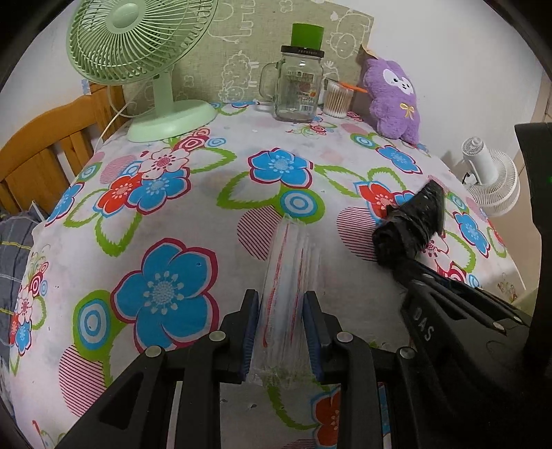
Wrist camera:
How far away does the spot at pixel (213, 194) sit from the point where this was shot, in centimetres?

about 19.3 centimetres

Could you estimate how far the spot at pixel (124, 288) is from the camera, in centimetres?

about 12.5 centimetres

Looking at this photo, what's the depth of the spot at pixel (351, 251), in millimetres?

about 166 millimetres

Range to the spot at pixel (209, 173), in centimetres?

about 21.3 centimetres

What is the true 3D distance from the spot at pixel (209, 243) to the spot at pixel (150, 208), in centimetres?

about 7.8 centimetres

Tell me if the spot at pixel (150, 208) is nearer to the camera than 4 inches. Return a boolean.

false

